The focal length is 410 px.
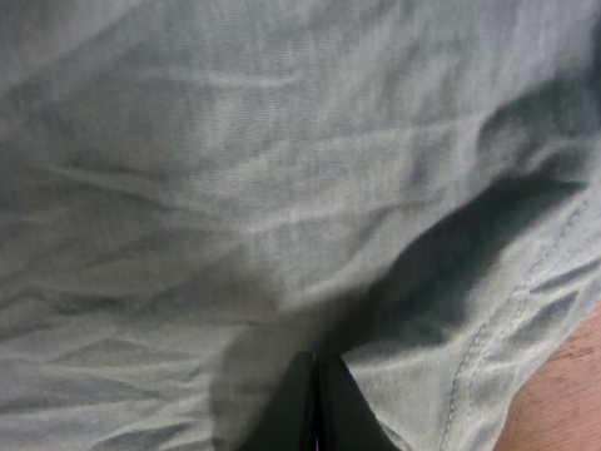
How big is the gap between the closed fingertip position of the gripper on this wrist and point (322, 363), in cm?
1.2

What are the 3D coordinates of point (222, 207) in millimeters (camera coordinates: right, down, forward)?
(-19, -4, 100)

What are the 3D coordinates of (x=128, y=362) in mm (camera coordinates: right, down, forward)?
(-49, 40, 119)

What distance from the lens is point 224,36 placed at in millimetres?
85

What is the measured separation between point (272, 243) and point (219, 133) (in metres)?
0.030

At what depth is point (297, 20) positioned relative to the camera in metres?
0.084

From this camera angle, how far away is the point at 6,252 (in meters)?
0.105

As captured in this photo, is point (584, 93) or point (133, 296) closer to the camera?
point (584, 93)

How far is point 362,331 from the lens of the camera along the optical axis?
116 mm

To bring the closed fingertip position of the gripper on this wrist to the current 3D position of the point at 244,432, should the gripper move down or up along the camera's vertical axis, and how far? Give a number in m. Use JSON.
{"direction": "down", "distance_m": 0.032}

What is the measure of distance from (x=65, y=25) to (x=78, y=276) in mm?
60

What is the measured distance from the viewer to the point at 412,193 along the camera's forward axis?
9.9 cm

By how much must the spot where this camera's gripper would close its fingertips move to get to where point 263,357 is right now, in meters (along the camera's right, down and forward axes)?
(-0.014, 0.004, 0.024)

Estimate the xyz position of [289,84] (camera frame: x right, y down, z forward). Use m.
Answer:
(-0.002, -0.031, 0.089)

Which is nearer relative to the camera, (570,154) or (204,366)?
(570,154)

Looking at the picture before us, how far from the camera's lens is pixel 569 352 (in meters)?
0.120

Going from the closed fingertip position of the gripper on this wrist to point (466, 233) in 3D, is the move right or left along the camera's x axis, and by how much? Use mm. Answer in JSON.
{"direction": "right", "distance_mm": 40}

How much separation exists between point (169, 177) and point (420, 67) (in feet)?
0.204

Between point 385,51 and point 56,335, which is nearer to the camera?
point 385,51

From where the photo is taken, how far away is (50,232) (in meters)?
0.103

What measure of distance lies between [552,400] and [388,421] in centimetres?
5.4

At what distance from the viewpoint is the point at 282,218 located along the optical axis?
101 mm

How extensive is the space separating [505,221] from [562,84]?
34 mm

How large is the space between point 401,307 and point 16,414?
0.396 ft

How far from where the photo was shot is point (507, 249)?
10.1 cm
